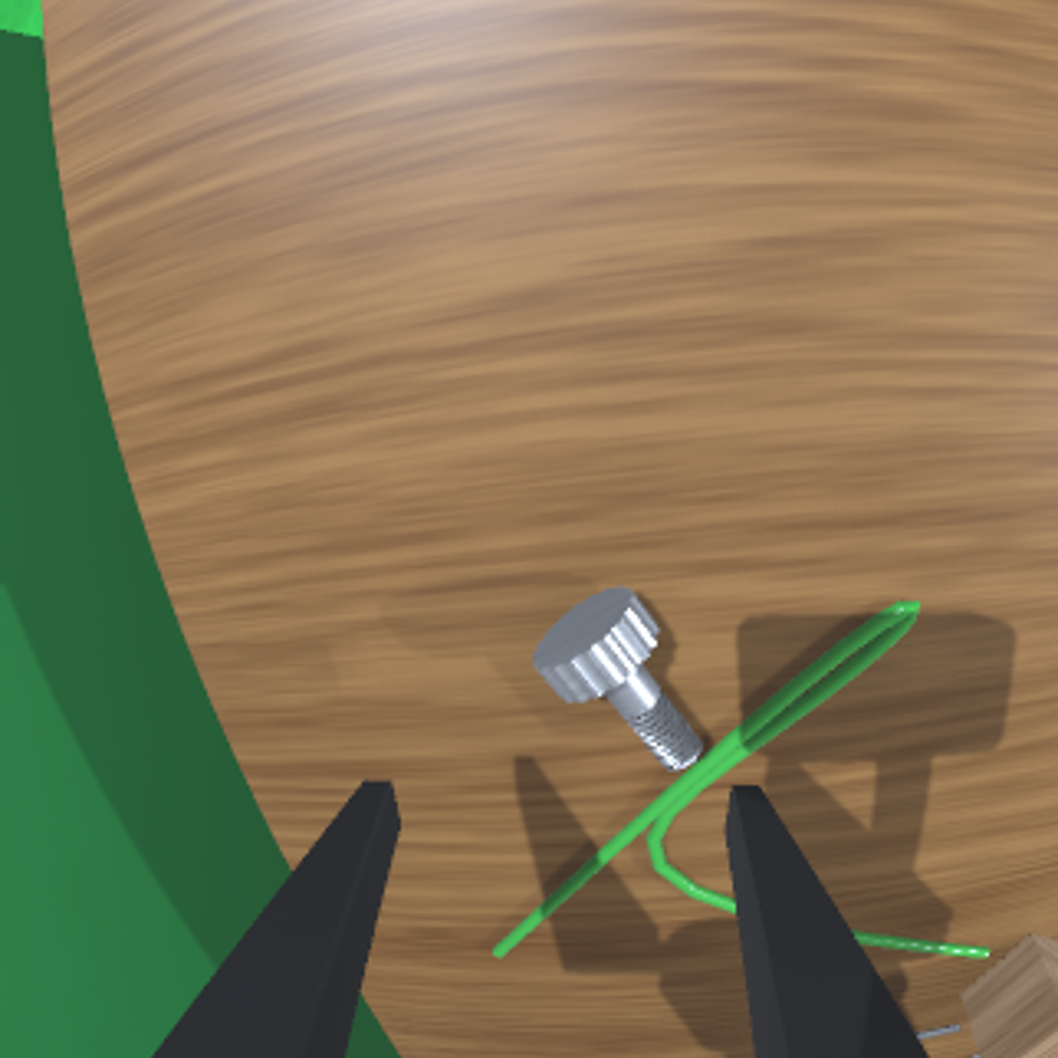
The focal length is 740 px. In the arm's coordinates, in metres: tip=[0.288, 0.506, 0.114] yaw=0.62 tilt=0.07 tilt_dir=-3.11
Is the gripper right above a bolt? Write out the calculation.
Bolt: pixel (602, 658)
Going straight down, the gripper lands at: (582, 654)
Gap right in the picture ≈ 0.006 m
Gap up in the picture ≈ 0.015 m
Picture right, in the arm's axes = (cos(yaw), sin(yaw)) = (cos(0.62), sin(0.62)) = (0.814, 0.581)
Picture up, in the arm's axes = (-sin(yaw), cos(yaw)) = (-0.581, 0.814)
Move = gap right · picture right + gap up · picture up = 0.006 · (0.814, 0.581) + 0.015 · (-0.581, 0.814) = (-0.004, 0.016) m
Goal = tip + move = (0.288, 0.506) + (-0.004, 0.016) = (0.284, 0.522) m
Length of the move = √((-0.004)² + 0.016²) = 0.016 m
Lined up (within 0.02 m)? 0.016 < 0.02, so yes
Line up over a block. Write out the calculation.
Block: pixel (1033, 1013)
Going straight down, the gripper lands at: (582, 654)
Gap right in the picture ≈ 0.173 m
Gap up in the picture ≈ -0.138 m
Picture right, in the arm's axes = (cos(yaw), sin(yaw)) = (cos(0.62), sin(0.62)) = (0.814, 0.581)
Picture up, in the arm's axes = (-sin(yaw), cos(yaw)) = (-0.581, 0.814)
Move = gap right · picture right + gap up · picture up = 0.173 · (0.814, 0.581) + (-0.138) · (-0.581, 0.814) = (0.221, -0.012) m
Goal = tip + move = (0.288, 0.506) + (0.221, -0.012) = (0.509, 0.494) m
Length of the move = √(0.221² + (-0.012)²) = 0.221 m
Lined up before moving (within 0.02 m)? 0.221 ≥ 0.02, so no
